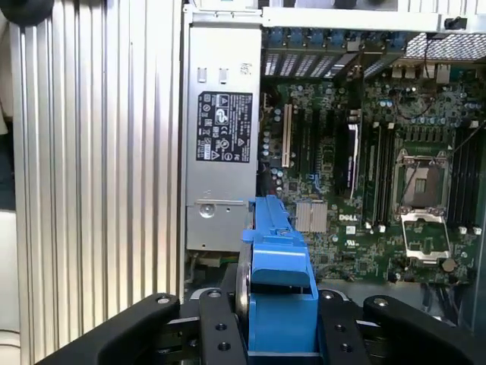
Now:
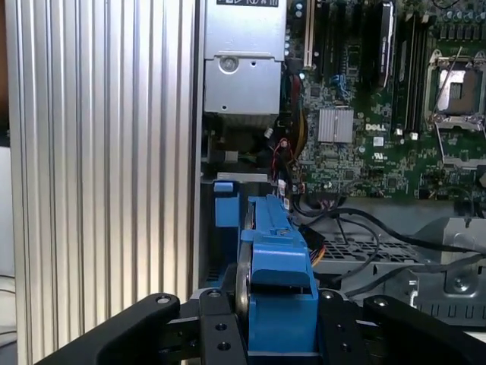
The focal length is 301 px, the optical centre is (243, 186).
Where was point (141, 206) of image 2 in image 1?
[136, 282]
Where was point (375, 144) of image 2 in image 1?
[347, 232]
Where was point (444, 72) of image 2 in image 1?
[410, 169]
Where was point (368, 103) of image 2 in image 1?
[341, 195]
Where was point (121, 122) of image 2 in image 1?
[117, 208]
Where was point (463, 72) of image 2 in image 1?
[427, 169]
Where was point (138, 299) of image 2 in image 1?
hidden
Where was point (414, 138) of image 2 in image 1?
[382, 230]
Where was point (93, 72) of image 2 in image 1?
[91, 162]
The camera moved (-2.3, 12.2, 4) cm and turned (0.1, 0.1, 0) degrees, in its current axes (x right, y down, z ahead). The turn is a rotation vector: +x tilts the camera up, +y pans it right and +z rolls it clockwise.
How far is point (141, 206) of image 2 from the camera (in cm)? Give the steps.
In image 1: (136, 282)
Lens distortion: small
Without the rotation = (136, 282) rotated by (-0.1, -0.1, 0) degrees = (135, 283)
Parallax in y = 283 - 206 = 77 px
Pixels from centre = 283 - 186 = 97 px
Depth = (focal length × move down - pixels from centre × move ahead) / parallax = (301 × 12.2 - 97 × 4) / 77 = (3672.2 - 388) / 77 = 3284.2 / 77 = 42.7 cm
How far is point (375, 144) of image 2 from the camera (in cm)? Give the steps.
In image 1: (347, 232)
Lens distortion: small
Without the rotation = (347, 232) rotated by (-0.1, -0.1, 0) degrees = (346, 233)
Parallax in y = 233 - 144 = 89 px
Pixels from centre = 233 - 186 = 47 px
Depth = (focal length × move down - pixels from centre × move ahead) / parallax = (301 × 12.2 - 47 × 4) / 89 = (3672.2 - 188) / 89 = 3484.2 / 89 = 39.1 cm
